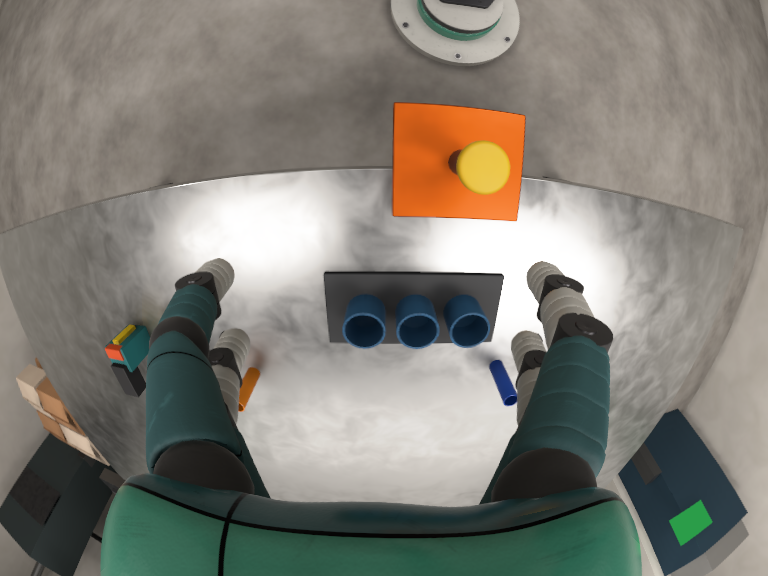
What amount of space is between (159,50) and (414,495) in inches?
72.83

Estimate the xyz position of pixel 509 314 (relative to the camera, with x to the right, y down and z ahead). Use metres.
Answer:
(0.170, 0.036, 0.393)

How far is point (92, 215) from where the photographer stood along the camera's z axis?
32.2 centimetres

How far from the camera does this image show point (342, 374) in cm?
43.7

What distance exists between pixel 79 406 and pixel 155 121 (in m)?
1.149

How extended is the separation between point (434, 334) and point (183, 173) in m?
1.271

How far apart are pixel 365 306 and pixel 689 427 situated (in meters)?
3.313

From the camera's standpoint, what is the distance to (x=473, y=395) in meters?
0.458

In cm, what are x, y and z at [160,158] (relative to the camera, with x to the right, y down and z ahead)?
(-97.6, -56.5, 101.6)

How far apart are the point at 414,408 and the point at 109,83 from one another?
1.836m

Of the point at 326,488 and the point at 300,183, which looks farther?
the point at 326,488

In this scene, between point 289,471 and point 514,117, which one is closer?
point 514,117

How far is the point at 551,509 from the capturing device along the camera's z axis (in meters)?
0.028

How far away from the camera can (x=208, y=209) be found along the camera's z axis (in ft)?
1.083

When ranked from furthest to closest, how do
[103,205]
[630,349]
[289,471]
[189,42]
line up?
[189,42] → [289,471] → [630,349] → [103,205]

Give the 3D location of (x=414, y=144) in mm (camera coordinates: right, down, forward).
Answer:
(30, -143, 283)

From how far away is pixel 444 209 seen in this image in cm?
31.2

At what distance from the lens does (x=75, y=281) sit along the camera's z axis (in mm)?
372

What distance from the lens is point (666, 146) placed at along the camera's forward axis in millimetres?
948

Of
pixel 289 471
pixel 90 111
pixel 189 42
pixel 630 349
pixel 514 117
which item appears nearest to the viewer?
pixel 514 117

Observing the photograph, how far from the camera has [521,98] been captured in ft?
3.079

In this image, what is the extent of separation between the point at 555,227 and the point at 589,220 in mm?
55

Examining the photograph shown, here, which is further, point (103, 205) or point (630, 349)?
point (630, 349)
